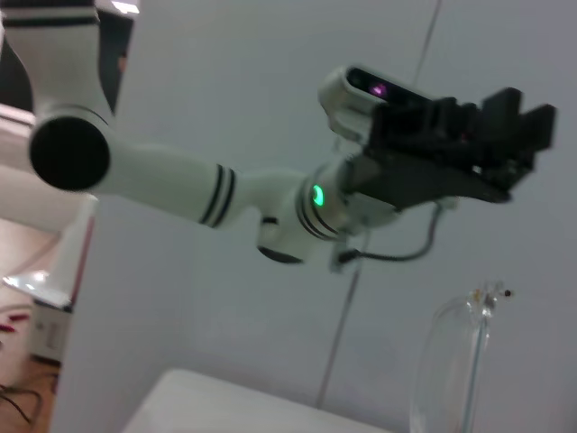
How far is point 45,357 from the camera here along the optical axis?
78.94 inches

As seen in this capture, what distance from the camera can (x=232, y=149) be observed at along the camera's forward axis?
0.742 m

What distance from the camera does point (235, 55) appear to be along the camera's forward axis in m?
0.724

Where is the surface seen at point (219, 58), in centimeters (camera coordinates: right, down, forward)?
(-9.9, -21.2, 72.5)

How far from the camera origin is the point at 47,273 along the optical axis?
218.2cm

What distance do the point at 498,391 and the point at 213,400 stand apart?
404 millimetres

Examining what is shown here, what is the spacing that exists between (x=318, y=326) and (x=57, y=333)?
1.517 meters

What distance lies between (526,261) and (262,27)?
47.8 centimetres

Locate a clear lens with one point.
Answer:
[451,367]

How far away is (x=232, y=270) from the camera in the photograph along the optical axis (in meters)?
0.772

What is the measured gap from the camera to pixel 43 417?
5.824 feet

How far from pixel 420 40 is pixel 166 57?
334mm

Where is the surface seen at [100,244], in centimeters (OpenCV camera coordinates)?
(-27.3, 3.6, 77.3)

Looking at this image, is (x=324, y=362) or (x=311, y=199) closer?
(x=311, y=199)

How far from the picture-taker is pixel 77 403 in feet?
2.643

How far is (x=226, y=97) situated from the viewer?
0.732m

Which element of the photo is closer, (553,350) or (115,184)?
(115,184)
